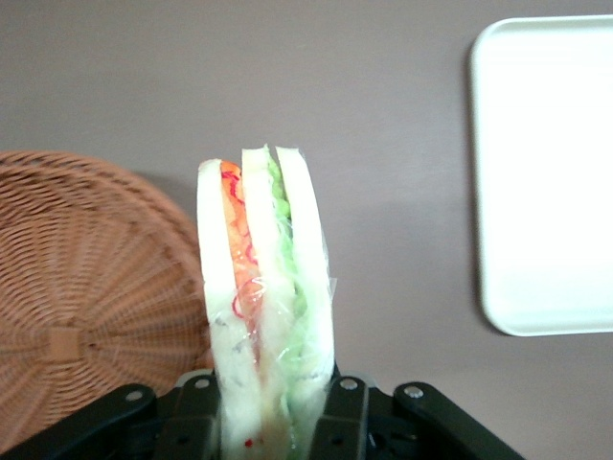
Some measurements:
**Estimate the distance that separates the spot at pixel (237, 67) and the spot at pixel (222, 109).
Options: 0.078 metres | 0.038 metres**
0.038 metres

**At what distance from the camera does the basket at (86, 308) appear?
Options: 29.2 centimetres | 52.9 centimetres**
29.2 centimetres

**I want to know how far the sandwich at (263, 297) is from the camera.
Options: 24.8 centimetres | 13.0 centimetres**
13.0 centimetres

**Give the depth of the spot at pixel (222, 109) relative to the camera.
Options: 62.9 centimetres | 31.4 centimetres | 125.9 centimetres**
31.4 centimetres

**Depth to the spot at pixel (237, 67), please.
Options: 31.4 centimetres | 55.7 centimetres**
31.4 centimetres

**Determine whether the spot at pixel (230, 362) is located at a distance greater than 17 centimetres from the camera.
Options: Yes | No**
No

